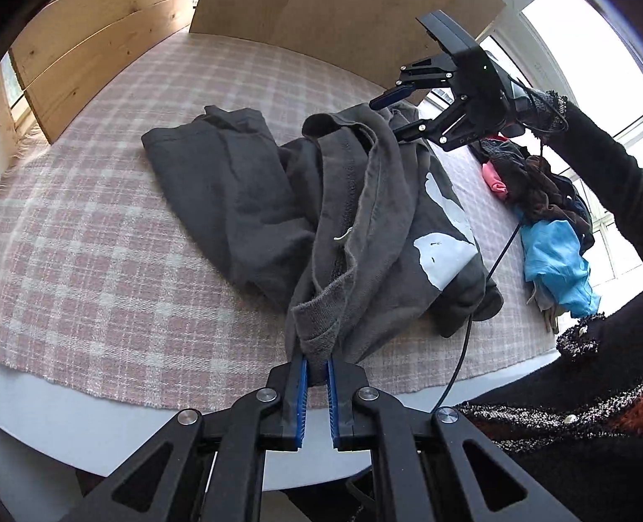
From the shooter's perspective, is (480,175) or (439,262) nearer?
(439,262)

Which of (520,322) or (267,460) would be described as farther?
(520,322)

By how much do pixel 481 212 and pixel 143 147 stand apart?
560mm

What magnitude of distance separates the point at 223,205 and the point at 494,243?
478mm

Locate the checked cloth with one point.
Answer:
[92, 252]

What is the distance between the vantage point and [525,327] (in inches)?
15.60

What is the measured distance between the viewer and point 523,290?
0.44 m

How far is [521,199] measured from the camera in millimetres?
523

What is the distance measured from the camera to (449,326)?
0.870 ft

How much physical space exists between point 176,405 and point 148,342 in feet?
0.17

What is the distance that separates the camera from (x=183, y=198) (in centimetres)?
19.8

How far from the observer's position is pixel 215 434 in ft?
0.19

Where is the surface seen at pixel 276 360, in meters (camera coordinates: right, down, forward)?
(-0.035, 0.078, 0.190)

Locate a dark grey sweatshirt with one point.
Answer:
(364,227)

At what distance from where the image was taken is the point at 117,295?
0.15 meters

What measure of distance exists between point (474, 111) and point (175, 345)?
342 millimetres

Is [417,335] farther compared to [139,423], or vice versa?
[417,335]

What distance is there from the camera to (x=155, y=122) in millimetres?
216

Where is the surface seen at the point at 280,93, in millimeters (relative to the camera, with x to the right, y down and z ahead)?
(-58, -243, 312)
